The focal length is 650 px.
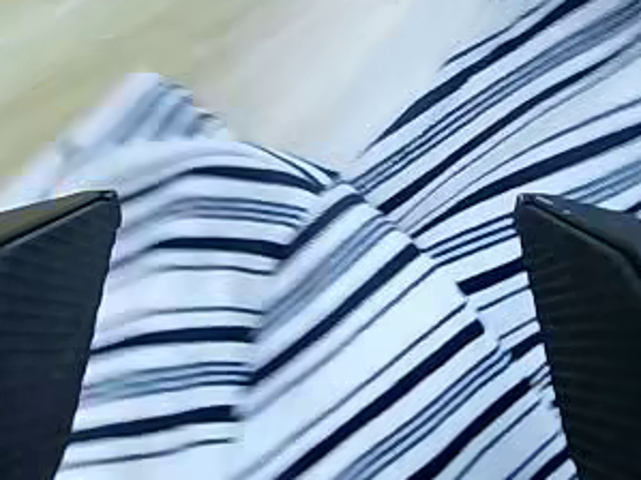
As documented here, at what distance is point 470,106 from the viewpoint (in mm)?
239

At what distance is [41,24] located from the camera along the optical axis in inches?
9.33

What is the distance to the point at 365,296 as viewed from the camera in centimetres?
20.6

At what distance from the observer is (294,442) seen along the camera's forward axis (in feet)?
0.621

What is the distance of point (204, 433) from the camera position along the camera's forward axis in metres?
0.187

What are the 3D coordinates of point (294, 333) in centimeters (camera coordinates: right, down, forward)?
(-0.8, 2.8, 20.1)

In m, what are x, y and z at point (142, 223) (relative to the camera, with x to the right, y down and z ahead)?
(-0.055, -0.005, 0.204)

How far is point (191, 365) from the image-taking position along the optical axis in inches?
7.53

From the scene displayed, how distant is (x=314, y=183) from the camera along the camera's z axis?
222 mm

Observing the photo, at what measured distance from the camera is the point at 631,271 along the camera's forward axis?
67mm

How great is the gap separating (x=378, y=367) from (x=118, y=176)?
0.103 m

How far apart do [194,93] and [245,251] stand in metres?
0.072

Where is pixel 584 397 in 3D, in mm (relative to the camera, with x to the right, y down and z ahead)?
(32, 19, 79)

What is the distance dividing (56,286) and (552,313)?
0.065m

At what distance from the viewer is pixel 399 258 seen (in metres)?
0.214
